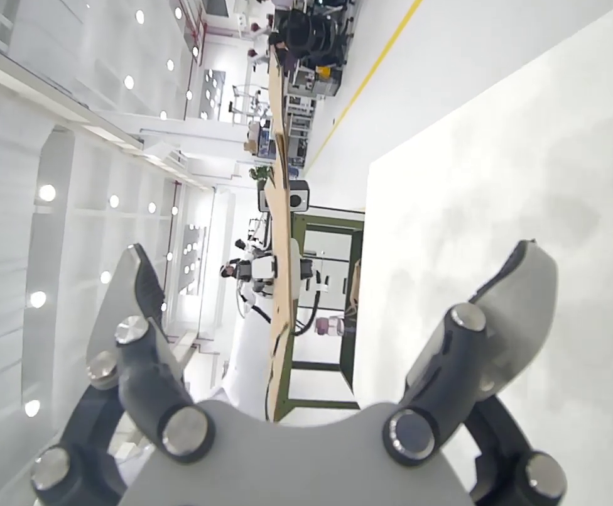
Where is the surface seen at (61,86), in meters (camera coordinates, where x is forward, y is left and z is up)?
(3.877, 3.529, 2.366)

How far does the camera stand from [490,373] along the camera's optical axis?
0.078 m

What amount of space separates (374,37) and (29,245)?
5314 mm

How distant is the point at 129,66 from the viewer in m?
5.106

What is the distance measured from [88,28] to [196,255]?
15.884 feet

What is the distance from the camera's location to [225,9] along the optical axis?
6286 mm

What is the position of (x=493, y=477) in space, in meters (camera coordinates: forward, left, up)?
(0.071, -0.045, -0.054)

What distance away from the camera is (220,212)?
7164 millimetres

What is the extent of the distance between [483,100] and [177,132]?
641.0 centimetres

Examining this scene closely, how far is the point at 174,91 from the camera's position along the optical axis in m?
6.625

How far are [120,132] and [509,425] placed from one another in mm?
6128

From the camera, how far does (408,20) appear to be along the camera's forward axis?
2.050 metres

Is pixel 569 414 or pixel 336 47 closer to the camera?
pixel 569 414

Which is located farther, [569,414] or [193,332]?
[193,332]

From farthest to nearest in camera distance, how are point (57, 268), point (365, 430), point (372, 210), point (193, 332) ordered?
point (193, 332) > point (57, 268) > point (372, 210) > point (365, 430)

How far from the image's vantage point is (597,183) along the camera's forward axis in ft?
0.697

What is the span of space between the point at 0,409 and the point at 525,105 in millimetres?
5915

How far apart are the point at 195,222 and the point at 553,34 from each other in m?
7.510

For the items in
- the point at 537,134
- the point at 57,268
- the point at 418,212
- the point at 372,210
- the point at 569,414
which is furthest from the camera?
the point at 57,268

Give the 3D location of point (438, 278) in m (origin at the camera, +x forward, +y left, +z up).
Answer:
(0.435, -0.190, -0.037)

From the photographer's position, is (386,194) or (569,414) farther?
(386,194)

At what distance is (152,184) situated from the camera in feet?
22.470

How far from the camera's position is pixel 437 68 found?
64.18 inches
